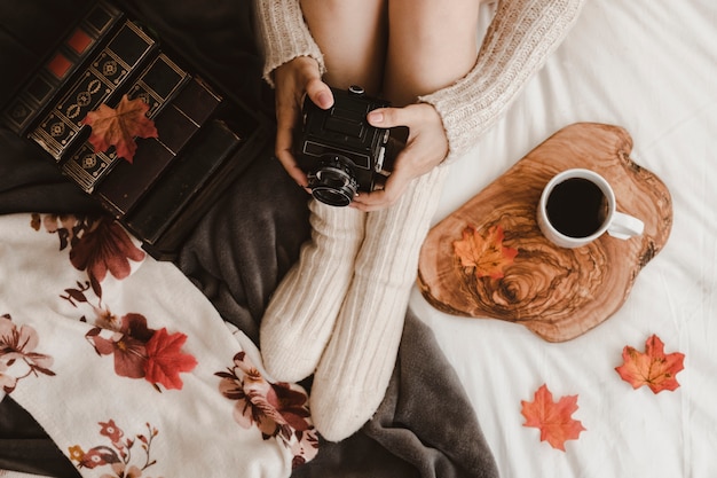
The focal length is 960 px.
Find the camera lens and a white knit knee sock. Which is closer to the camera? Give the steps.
Camera lens: at (333, 181), depth: about 103.4 cm
White knit knee sock: at (372, 312), depth: about 121.7 cm
Compare the depths: 103.4 < 121.7
Answer: camera lens
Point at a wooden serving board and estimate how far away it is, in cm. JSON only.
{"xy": [542, 263], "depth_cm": 120.3}
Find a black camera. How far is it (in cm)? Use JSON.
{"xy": [346, 147], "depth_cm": 102.4}
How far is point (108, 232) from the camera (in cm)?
123.7
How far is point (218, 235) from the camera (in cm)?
125.8
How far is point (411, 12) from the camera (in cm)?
109.2
